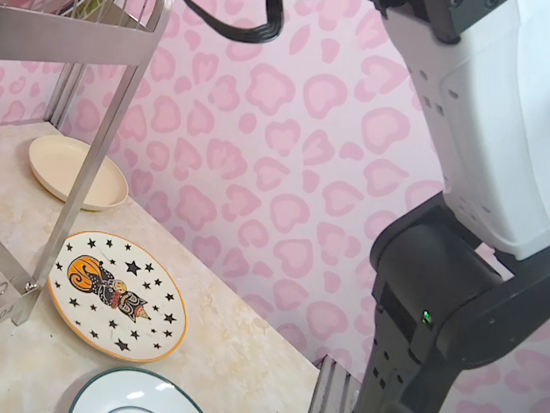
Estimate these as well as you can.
distance camera to the spot at (117, 265) ... 66.2 centimetres
the spot at (402, 187) distance from viewpoint ... 81.3 centimetres
the spot at (33, 159) range from camera ... 69.7 centimetres
real distance the spot at (54, 2) to the spot at (328, 390) ... 71.2 centimetres
